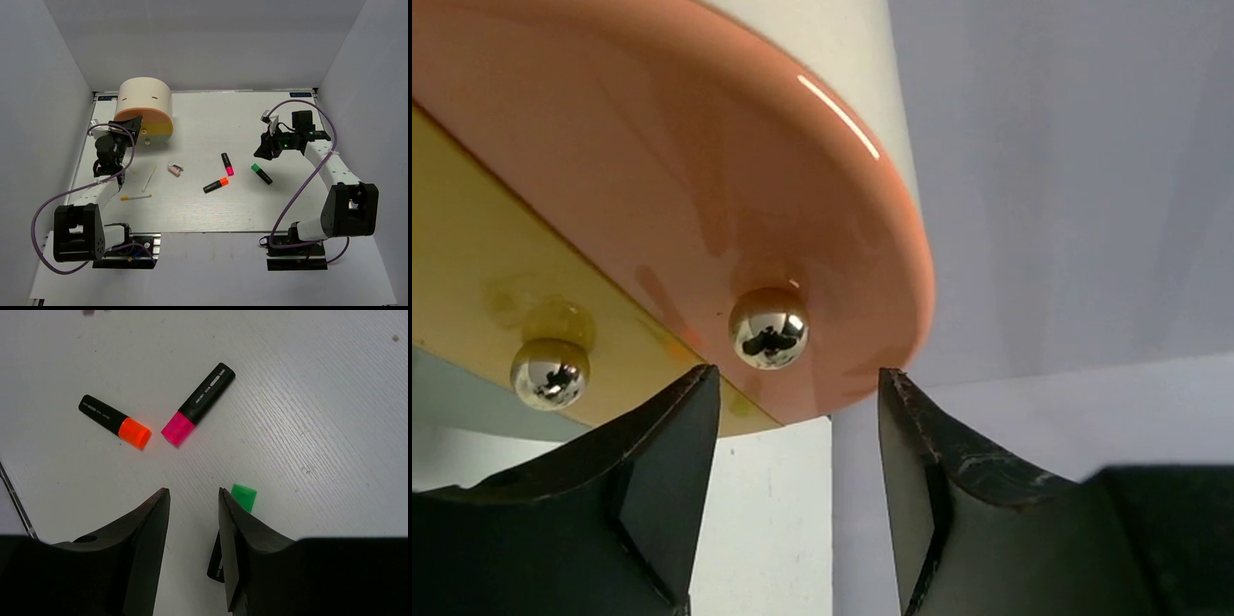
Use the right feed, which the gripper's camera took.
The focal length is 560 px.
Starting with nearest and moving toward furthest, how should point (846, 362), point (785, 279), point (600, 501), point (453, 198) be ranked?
point (600, 501) → point (453, 198) → point (785, 279) → point (846, 362)

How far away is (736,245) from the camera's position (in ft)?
0.449

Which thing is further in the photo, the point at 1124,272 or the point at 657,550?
the point at 1124,272

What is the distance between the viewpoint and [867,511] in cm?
95.3

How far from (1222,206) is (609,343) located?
705 millimetres

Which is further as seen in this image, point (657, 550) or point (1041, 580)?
point (657, 550)

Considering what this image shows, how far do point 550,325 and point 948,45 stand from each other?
42.5 cm

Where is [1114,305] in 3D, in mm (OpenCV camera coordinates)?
(419, -4, 802)

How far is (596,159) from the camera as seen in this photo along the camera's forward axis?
112 mm

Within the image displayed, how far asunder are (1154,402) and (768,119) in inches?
39.05

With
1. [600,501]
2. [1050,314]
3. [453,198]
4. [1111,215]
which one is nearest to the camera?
[600,501]

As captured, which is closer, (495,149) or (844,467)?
(495,149)

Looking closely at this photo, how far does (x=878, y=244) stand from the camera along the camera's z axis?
0.457ft

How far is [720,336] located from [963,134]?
1.475 ft

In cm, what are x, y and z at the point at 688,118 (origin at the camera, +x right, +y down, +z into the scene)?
(-2.5, -3.6, 10.6)

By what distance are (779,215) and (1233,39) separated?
1.738 feet

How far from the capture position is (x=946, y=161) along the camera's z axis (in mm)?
578

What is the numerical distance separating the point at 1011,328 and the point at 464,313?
2.630ft

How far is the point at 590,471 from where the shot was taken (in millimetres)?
76

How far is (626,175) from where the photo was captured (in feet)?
0.380

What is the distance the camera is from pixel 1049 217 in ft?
2.130

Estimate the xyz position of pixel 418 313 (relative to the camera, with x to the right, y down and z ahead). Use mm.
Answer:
(-115, 2, 155)

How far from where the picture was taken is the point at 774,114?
0.106m
